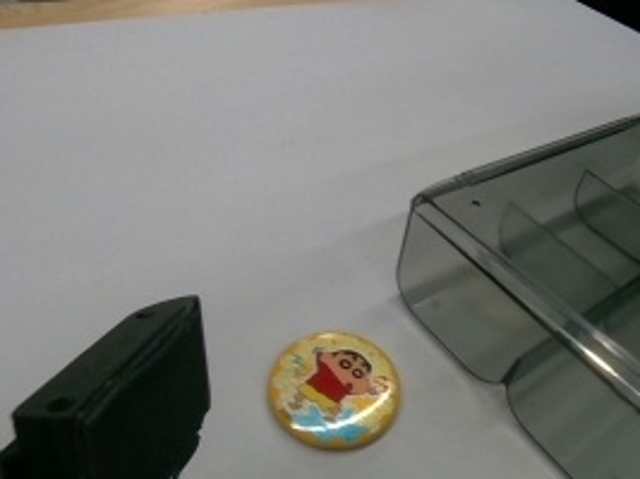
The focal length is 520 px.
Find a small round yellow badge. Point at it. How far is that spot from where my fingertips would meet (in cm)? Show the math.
Where the fingertips would meet: pixel (418, 322), depth ≈ 11.4 cm
Small round yellow badge: pixel (334, 379), depth ≈ 17.4 cm
Forward = object depth − fingertip depth = 17.4 − 11.4 = 6.0 cm
Right of the fingertips ≈ -2.3 cm
Down from the fingertips ≈ 2.3 cm
Total distance = √(forward² + right² + down²) = √(6.0² + (-2.3)² + 2.3²) = 6.8 cm
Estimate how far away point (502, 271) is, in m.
0.161
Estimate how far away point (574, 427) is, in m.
0.158
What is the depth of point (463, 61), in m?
0.391
